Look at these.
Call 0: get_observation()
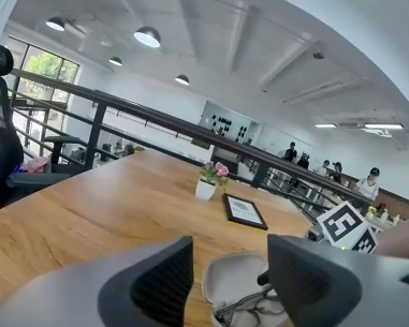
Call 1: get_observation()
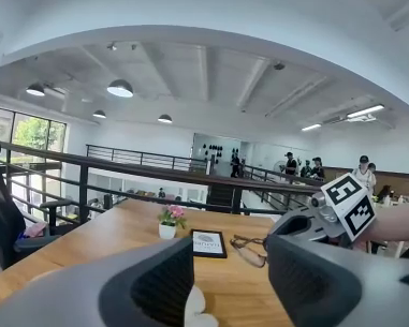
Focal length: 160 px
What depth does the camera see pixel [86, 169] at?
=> The image puts pixel [86, 169] at a depth of 123.0 cm.
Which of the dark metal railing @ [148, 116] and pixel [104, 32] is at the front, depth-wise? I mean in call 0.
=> Of the dark metal railing @ [148, 116] and pixel [104, 32], nearest the camera position is the dark metal railing @ [148, 116].
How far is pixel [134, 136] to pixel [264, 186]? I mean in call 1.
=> Between pixel [134, 136] and pixel [264, 186], the distance is 562.6 cm.
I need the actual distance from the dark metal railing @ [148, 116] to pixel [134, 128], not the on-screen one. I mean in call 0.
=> Measured point to point, the dark metal railing @ [148, 116] and pixel [134, 128] are 557.1 cm apart.
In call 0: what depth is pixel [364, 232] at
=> Pixel [364, 232] has a depth from the camera of 14.9 cm.
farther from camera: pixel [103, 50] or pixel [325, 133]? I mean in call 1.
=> Ranking pixel [103, 50] and pixel [325, 133] by depth, the farther comes out as pixel [325, 133].
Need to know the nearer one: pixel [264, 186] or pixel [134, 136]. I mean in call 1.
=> Of pixel [264, 186] and pixel [134, 136], the lower depth value goes to pixel [264, 186].
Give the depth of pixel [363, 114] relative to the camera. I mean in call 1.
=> Measured from the camera, pixel [363, 114] is 280.1 cm away.
